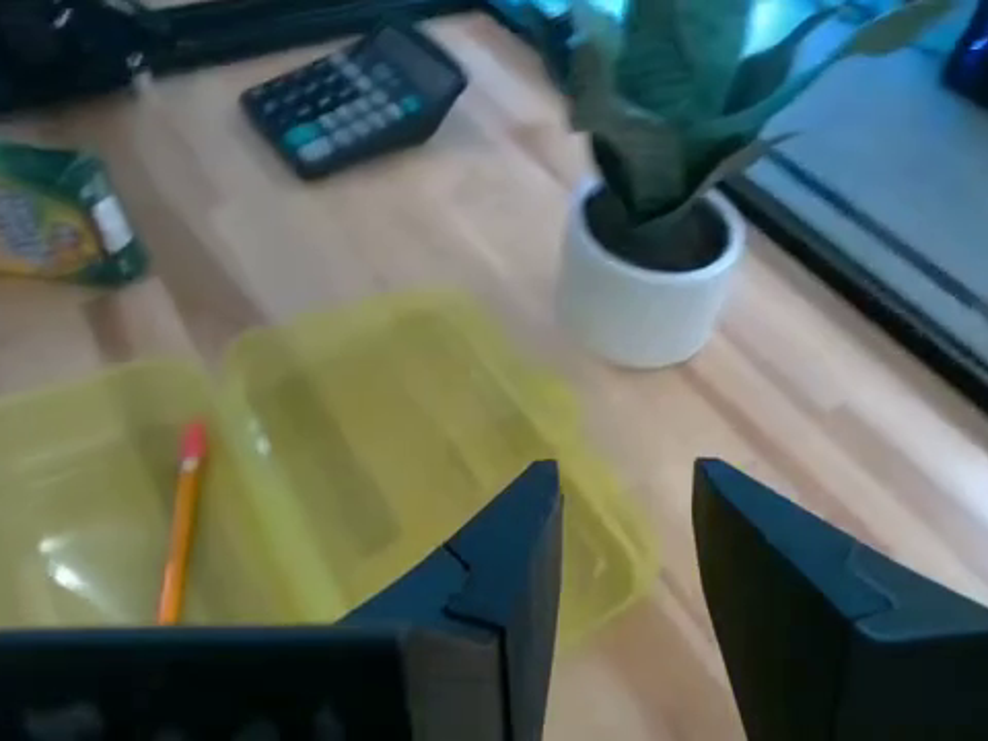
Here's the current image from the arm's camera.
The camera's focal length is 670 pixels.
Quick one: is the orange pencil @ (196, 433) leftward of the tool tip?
yes
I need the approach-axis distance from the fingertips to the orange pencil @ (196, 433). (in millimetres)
about 201 mm
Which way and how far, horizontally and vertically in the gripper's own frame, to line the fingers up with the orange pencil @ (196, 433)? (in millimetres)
left by 196 mm; down by 87 mm
